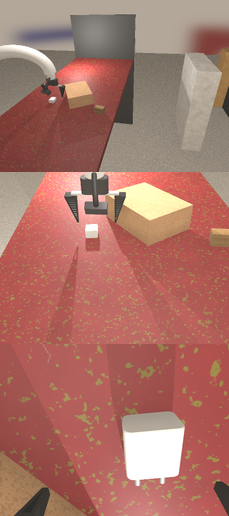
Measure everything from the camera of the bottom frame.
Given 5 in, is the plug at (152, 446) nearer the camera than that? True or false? True
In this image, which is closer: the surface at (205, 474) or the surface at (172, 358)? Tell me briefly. Closer: the surface at (172, 358)
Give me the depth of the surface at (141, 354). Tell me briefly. About 4.0 in.
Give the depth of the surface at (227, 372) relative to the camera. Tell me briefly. 4.2 in from the camera.
